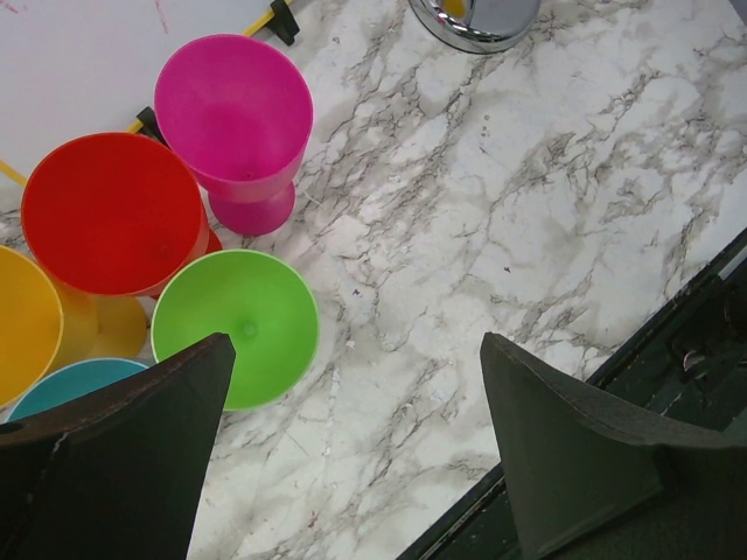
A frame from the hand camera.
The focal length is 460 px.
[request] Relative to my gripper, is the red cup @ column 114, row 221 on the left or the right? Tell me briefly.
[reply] Going by the photo, left.
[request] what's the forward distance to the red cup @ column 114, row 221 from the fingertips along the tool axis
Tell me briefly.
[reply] Estimated 4.9 inches.
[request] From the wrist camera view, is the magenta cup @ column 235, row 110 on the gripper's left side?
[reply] Yes.
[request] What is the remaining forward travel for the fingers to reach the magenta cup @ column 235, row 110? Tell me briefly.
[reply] Around 8.0 inches to go.
